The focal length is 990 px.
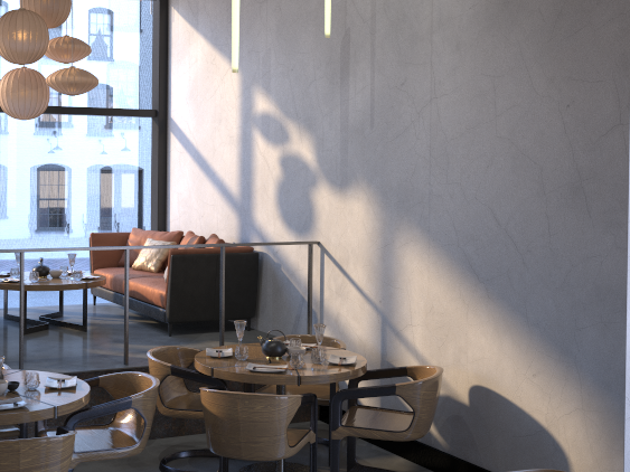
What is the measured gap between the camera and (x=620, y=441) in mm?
5348

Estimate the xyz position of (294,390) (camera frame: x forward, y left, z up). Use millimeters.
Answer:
(6940, 145, -1067)

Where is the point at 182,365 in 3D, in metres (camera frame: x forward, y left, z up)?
(6.77, 0.90, -0.88)

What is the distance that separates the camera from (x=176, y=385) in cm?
670

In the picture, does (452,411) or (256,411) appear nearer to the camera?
(256,411)

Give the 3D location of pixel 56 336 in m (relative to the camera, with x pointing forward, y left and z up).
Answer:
(8.19, 2.16, -0.84)

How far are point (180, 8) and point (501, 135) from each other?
16.7 ft

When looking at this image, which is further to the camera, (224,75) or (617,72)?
(224,75)

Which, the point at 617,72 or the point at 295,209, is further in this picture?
the point at 295,209

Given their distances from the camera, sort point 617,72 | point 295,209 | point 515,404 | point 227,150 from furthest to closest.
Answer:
1. point 227,150
2. point 295,209
3. point 515,404
4. point 617,72

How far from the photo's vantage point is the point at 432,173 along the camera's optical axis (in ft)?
21.7

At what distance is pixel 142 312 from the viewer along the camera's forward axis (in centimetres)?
877

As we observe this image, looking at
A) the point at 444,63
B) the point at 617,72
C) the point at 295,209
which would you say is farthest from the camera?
the point at 295,209

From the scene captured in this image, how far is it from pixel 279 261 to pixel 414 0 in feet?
8.71

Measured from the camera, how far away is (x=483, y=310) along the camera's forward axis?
6217 mm

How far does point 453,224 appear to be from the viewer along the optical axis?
21.1ft

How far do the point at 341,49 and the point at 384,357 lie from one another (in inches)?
90.8

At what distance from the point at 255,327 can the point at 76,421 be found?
3671mm

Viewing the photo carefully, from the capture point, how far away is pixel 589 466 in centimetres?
554

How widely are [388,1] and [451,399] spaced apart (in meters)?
2.74

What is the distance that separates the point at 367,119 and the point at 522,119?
1.59m

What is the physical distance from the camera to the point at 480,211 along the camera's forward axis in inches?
244

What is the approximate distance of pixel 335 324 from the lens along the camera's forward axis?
7676 mm
